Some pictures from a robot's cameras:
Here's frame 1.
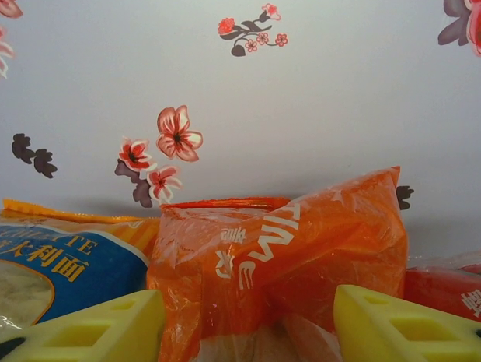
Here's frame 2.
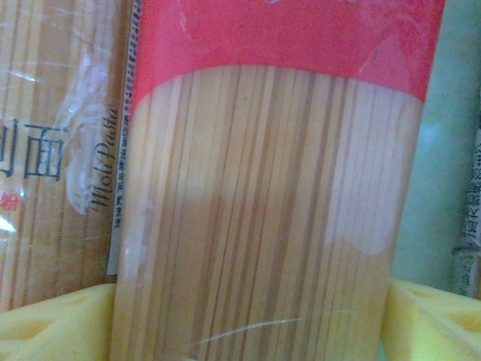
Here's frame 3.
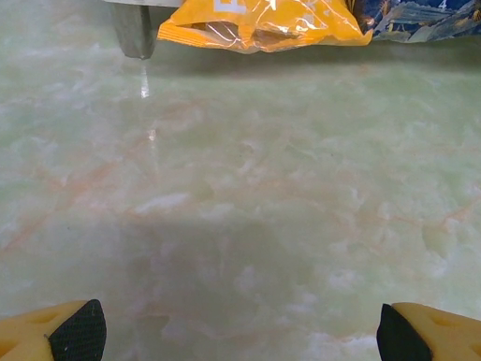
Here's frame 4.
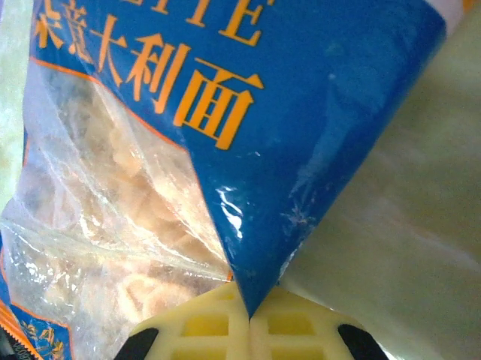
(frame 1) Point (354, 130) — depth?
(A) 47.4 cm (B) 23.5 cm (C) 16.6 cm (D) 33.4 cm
D
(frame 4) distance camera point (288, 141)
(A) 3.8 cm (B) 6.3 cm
B
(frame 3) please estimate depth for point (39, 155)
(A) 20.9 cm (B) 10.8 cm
A
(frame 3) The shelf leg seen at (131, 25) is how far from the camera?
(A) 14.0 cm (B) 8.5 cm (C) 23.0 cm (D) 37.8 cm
C
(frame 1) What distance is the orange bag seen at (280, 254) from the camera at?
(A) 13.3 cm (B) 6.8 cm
A
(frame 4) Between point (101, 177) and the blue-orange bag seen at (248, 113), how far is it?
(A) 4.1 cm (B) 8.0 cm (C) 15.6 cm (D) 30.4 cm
B
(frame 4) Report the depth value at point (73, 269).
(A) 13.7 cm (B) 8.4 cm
A
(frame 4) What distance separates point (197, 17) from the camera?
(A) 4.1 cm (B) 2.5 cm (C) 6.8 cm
C
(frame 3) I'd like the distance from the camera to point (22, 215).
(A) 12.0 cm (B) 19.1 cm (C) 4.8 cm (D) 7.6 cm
B
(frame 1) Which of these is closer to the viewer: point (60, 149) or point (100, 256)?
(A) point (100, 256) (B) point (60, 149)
A
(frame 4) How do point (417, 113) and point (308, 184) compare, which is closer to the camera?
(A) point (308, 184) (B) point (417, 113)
A
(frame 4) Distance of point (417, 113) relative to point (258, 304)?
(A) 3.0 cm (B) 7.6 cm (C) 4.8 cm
B
